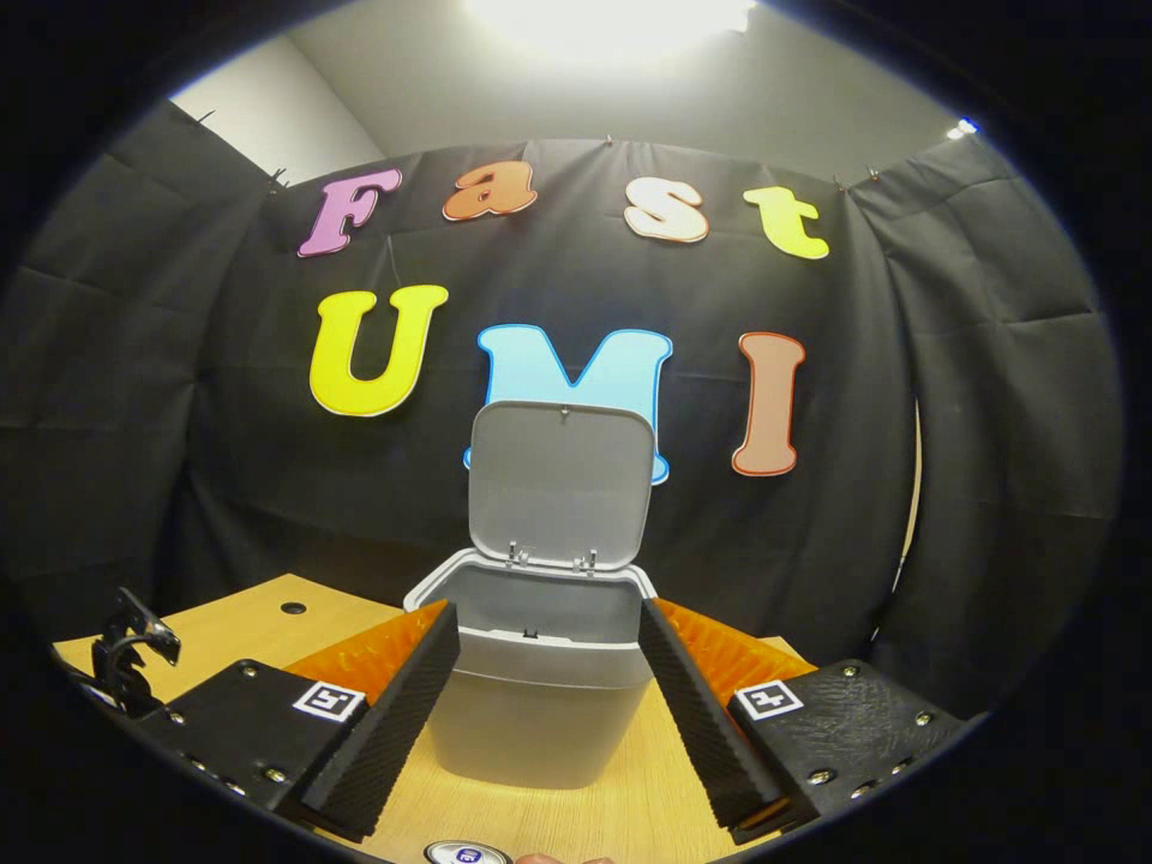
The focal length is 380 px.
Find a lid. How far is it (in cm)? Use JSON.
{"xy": [559, 493], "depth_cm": 40.3}
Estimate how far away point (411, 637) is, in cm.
11.1
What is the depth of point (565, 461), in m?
0.396
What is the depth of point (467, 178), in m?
0.683
